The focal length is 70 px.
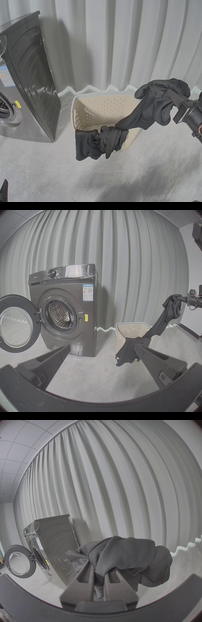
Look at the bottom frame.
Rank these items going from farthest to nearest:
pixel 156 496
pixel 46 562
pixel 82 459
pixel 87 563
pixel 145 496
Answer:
pixel 82 459, pixel 145 496, pixel 156 496, pixel 46 562, pixel 87 563

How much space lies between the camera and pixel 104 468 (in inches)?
26.55

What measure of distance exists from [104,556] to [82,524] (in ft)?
2.934

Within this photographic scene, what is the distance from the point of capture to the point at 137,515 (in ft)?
2.259

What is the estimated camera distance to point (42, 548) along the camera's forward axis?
39.9cm

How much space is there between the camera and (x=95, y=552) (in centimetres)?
7.7

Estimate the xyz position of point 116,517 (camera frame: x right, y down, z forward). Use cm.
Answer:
(18.3, -4.1, 77.3)

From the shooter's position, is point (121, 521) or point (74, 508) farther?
point (74, 508)

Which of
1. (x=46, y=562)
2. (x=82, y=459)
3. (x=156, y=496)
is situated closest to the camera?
(x=46, y=562)

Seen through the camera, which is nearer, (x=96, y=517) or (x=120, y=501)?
(x=120, y=501)

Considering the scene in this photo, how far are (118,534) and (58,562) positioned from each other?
704 millimetres

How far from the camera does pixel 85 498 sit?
2.652 ft

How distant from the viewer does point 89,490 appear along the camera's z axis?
2.724 ft

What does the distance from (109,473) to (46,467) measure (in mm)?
1262

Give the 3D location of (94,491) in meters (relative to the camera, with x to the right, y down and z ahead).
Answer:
(-0.078, -0.354, 0.782)

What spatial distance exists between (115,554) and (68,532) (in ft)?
2.402

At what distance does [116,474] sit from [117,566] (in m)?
0.845

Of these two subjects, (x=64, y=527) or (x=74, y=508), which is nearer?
(x=64, y=527)

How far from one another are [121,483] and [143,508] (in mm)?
358

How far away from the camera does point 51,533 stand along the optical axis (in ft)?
1.638

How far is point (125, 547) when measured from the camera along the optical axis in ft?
0.259

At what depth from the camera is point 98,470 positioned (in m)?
0.707

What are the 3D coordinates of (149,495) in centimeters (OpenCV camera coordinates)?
(52.5, -27.5, 62.4)
